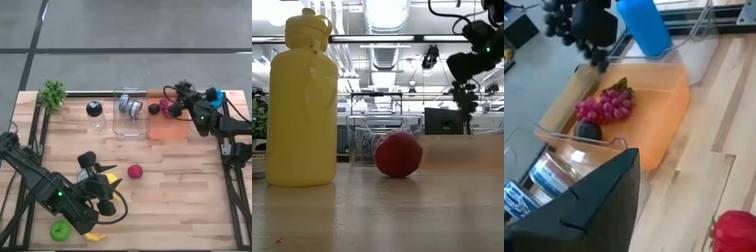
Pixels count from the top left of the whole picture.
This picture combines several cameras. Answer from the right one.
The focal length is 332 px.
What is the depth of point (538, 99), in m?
2.411
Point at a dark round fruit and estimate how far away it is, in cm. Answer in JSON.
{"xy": [586, 129], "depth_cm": 58.4}
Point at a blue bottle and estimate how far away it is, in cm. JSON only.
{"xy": [644, 20], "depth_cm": 66.9}
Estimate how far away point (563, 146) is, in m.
0.602
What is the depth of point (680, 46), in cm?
72.5
